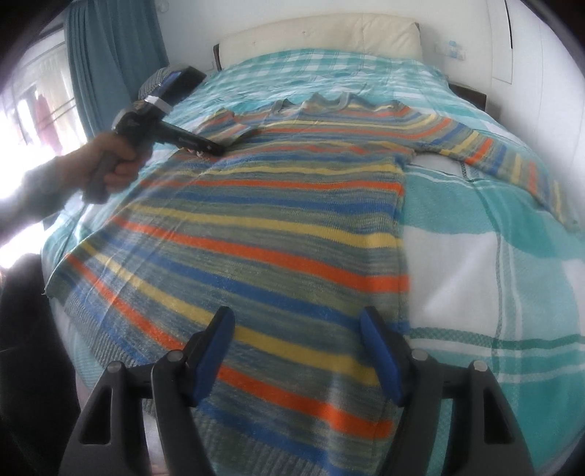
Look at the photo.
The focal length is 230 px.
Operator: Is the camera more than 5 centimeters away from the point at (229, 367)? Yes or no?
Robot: Yes.
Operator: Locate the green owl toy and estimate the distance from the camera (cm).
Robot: Not in view.
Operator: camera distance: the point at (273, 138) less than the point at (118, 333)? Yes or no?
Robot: No.
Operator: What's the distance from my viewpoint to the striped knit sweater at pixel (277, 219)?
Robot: About 16.7 centimeters.
